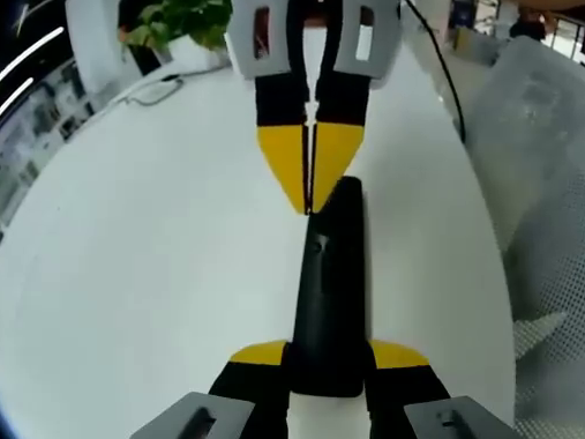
Input: Which is at a greater distance from the camera, the white table at (145,268) or the black remote control at (332,280)?
Output: white table
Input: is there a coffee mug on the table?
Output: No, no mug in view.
Input: Is point (459,321) more distant from the camera than 7.3 cm? Return a boolean.
Output: True
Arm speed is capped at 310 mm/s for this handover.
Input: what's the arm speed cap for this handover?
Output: The arm speed is capped at 310 mm/s.
Input: Between the white table at (145,268) and the black remote control at (332,280), what's the distance in centimeters? No need to be exact. Number only.
Output: 15
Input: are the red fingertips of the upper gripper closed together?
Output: They're yellow, not red, and nearly closed.
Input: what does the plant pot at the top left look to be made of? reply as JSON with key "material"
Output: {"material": "plastic or ceramic"}
